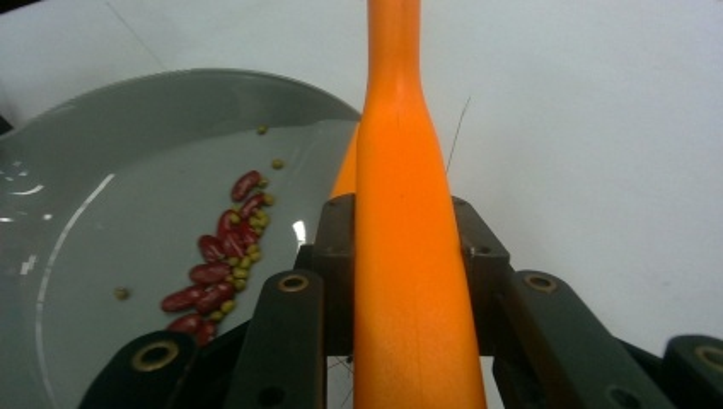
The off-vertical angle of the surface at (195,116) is 5°.
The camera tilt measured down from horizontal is 54°.
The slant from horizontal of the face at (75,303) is 0°.
